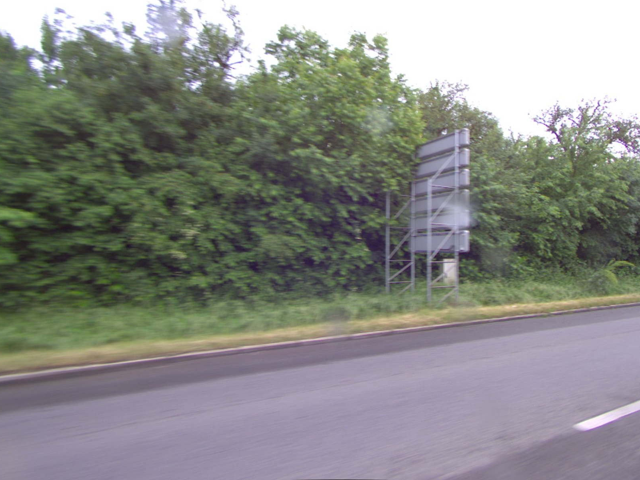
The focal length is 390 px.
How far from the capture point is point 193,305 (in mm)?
9749

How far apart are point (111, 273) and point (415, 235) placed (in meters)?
8.54

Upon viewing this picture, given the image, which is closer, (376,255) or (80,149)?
(80,149)

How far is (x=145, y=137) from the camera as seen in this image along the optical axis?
10.3m

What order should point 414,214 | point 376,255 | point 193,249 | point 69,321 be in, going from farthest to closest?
point 414,214
point 376,255
point 193,249
point 69,321

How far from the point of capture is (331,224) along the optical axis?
12748mm

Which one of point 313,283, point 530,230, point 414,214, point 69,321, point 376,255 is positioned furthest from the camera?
point 530,230

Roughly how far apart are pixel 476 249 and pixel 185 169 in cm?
1162

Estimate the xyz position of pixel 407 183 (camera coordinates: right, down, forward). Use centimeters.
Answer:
(295, -183, 1314)

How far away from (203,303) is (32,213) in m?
4.09

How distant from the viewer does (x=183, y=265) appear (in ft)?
31.6

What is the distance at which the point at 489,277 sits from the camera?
591 inches

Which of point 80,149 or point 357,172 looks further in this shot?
point 357,172

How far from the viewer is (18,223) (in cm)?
855

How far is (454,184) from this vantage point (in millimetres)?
10854

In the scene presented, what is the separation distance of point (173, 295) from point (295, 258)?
3366 mm

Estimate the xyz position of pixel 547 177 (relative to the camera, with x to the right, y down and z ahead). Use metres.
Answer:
(10.78, -2.85, 18.08)

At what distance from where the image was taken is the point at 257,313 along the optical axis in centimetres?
874

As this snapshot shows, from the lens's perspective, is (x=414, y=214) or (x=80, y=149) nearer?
(x=80, y=149)

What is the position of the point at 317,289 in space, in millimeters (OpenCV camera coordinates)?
(-65, 1345, 11284)

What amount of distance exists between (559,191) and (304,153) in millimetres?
13764

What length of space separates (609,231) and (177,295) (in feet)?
73.4

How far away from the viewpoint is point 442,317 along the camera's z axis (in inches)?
341
